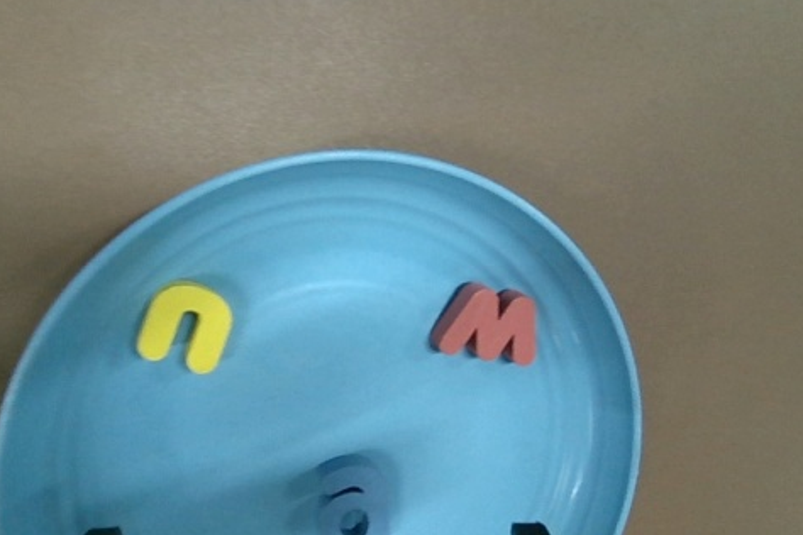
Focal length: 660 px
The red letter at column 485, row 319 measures 22 mm across.
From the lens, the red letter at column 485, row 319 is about 212 mm away.
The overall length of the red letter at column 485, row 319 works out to 32 mm.
